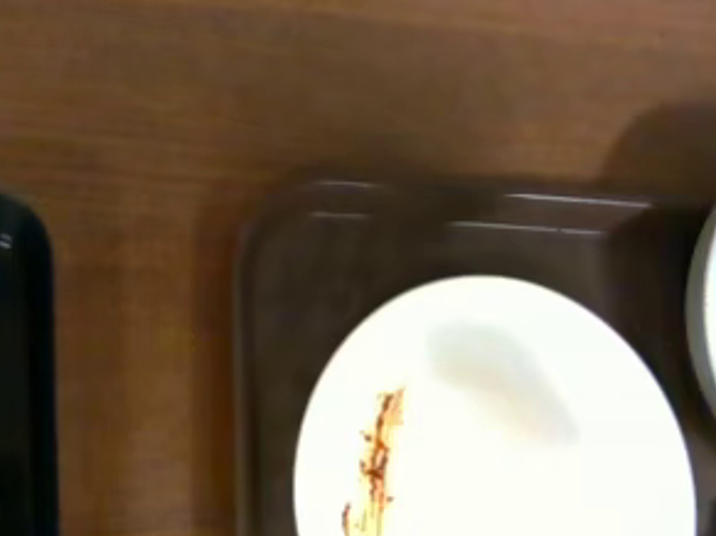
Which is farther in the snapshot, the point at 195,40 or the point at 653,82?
the point at 653,82

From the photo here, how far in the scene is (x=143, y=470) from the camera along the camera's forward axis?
31.4 cm

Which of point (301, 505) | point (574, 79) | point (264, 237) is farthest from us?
point (574, 79)

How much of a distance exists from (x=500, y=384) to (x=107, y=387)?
18.1 centimetres

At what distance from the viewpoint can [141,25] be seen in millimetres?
368

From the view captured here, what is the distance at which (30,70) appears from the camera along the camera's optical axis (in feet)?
1.12

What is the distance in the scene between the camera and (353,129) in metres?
0.39

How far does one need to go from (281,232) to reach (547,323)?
5.07 inches

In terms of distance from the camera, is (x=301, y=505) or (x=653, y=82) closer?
(x=301, y=505)

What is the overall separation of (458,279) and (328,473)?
0.336ft

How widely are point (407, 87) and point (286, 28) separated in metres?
0.07

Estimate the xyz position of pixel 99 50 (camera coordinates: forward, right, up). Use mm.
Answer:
(357, -118, 100)

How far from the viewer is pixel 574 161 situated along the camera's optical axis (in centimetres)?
43.6

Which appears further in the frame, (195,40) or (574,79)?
(574,79)

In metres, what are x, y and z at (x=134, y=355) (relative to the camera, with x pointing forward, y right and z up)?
(0.325, -0.094, -0.036)

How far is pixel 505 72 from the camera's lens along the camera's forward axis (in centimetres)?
43.7

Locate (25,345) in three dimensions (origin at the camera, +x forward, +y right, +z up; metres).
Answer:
(0.305, -0.134, -0.031)

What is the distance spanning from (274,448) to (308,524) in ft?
0.12

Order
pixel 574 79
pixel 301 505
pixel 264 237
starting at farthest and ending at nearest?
pixel 574 79 → pixel 264 237 → pixel 301 505

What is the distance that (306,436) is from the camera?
0.33 metres

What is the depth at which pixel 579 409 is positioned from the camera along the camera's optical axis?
15.66 inches

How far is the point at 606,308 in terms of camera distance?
420 millimetres

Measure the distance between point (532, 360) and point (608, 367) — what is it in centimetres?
3.5
